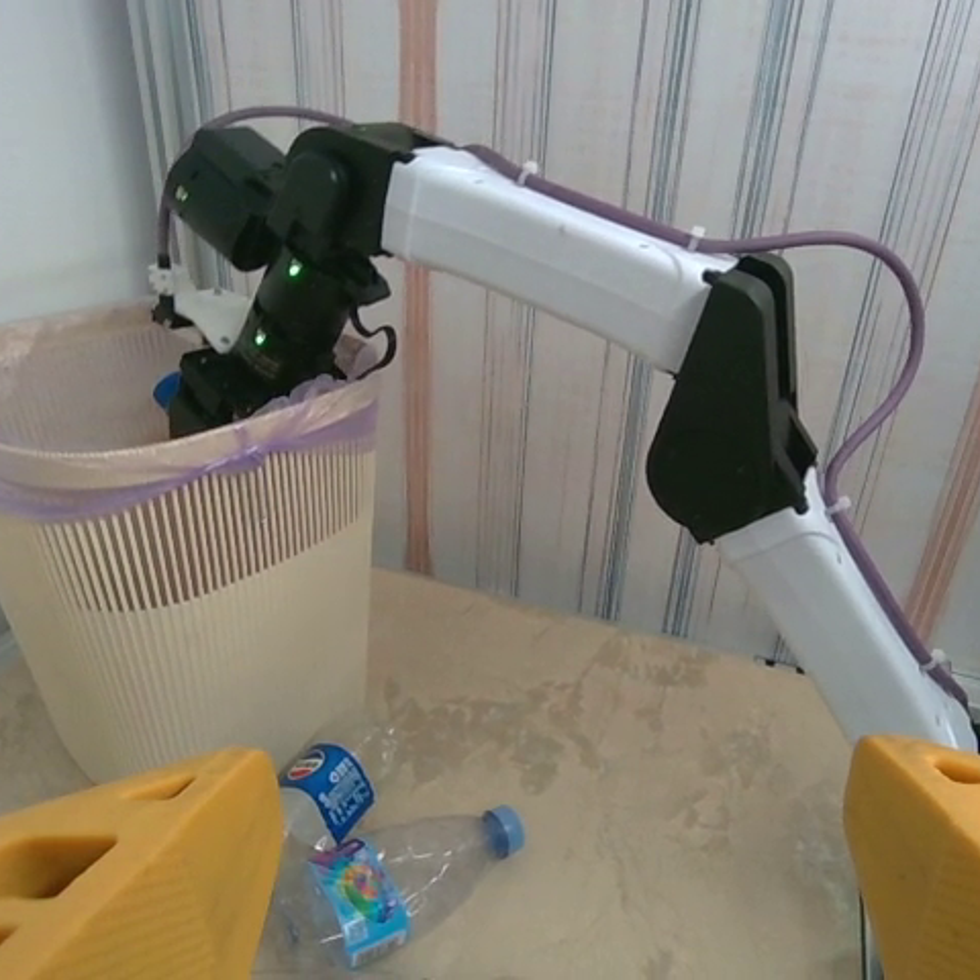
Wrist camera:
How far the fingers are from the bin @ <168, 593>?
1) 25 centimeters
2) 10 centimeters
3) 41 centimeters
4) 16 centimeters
3

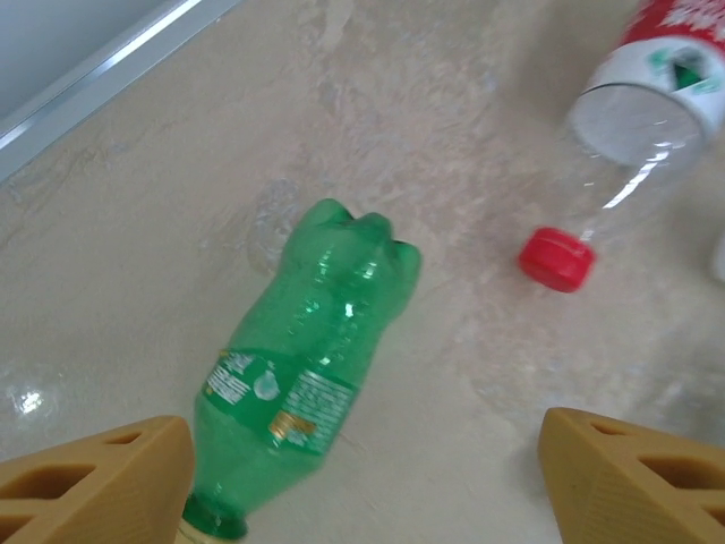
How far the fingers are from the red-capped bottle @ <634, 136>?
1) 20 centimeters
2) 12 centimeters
1

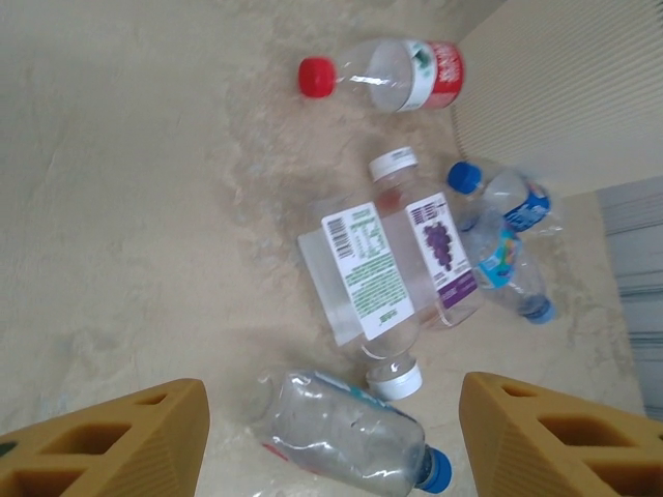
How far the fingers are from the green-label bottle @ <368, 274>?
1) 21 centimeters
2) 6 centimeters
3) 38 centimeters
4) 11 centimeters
1

